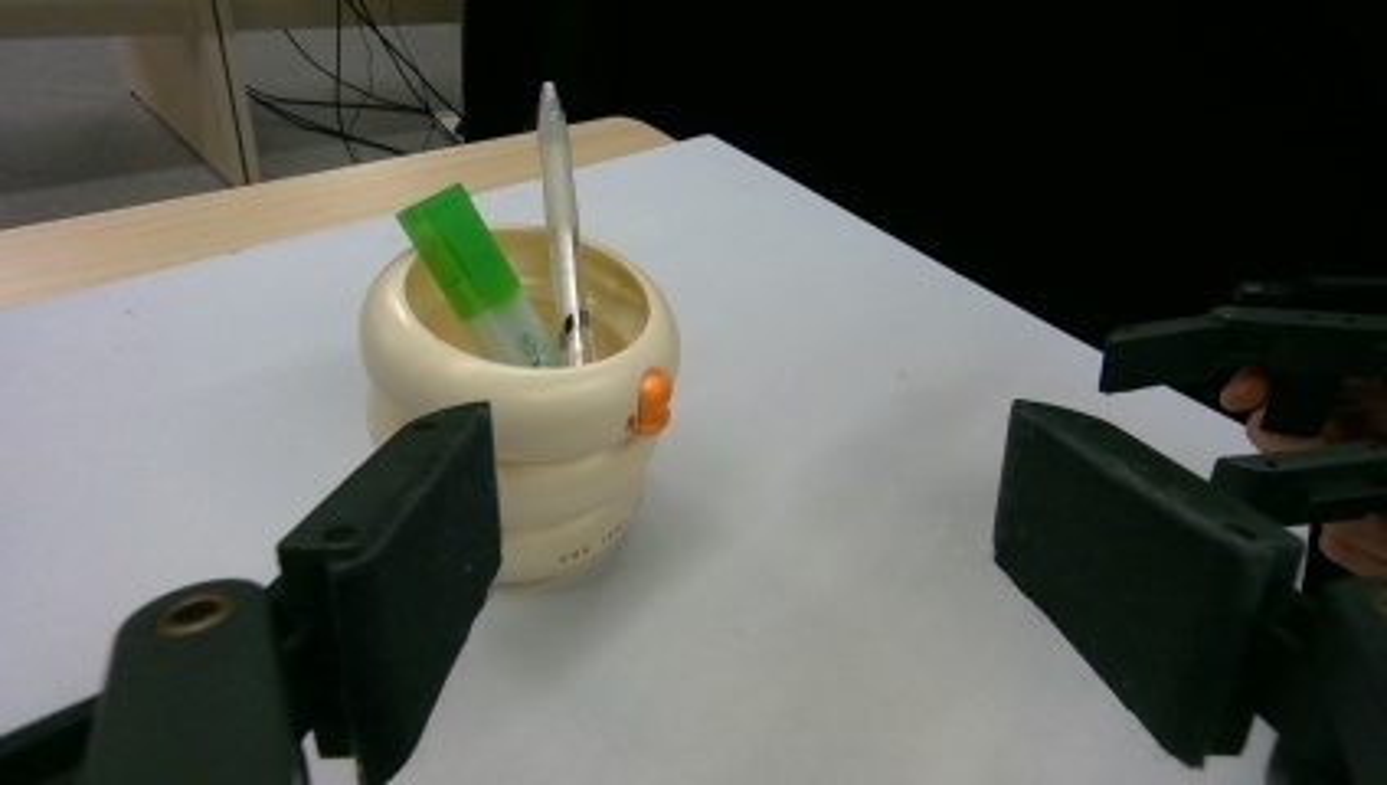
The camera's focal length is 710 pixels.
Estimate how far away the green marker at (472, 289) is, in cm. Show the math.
Real size: about 2.5 cm
Endpoints: (449, 304), (513, 265)
Size in the image = sqrt((513 - 449)^2 + (304 - 265)^2) = 75 px
Distance from the camera = focal length * real size / size in the image = 710 * 2.5 / 75 = 23.7 cm
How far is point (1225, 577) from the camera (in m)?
0.065
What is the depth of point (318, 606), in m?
0.064
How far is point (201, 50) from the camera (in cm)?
141.5
